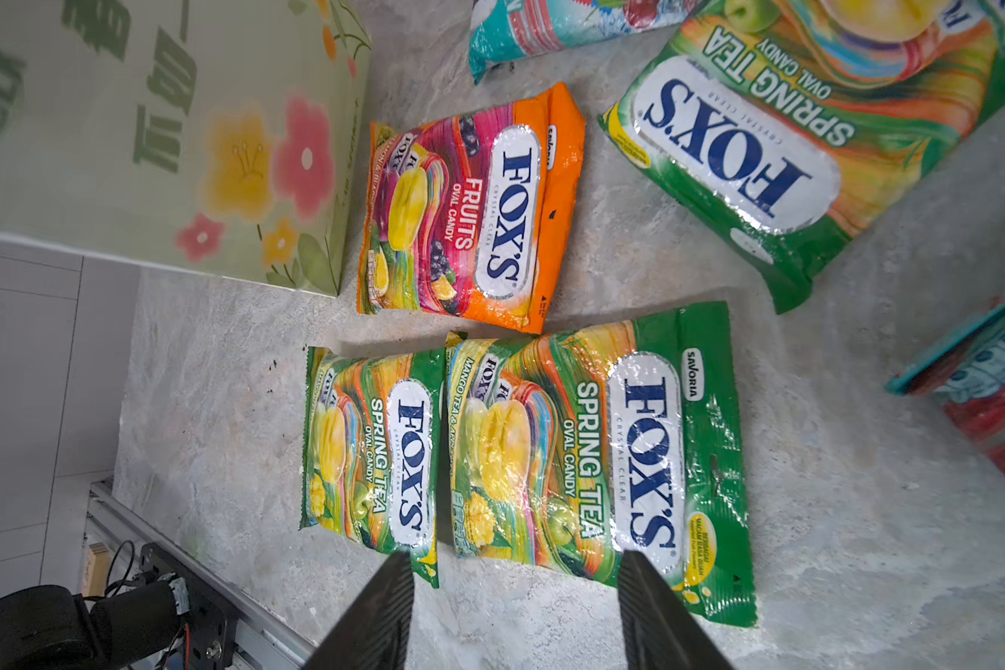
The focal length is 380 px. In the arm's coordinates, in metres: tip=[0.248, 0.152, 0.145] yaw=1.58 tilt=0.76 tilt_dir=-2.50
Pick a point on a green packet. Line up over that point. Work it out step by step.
Green packet: at (595, 432)
Going straight down, the gripper lands at: (617, 490)
Error right in the picture: about -0.010 m
Error up in the picture: about 0.026 m
Picture right, in the arm's axes = (cos(yaw), sin(yaw)) = (cos(1.58), sin(1.58)) = (-0.009, 1.000)
Picture up, in the arm's axes = (-sin(yaw), cos(yaw)) = (-1.000, -0.009)
Move = error right * picture right + error up * picture up = -0.010 * (-0.009, 1.000) + 0.026 * (-1.000, -0.009) = (-0.026, -0.010) m
Target = tip + move = (0.248, 0.152) + (-0.026, -0.010) = (0.222, 0.142) m
Length of the move = sqrt((-0.026)^2 + (-0.010)^2) = 0.028 m
Lined up already (within 0.02 m)? 0.028 >= 0.02, so no
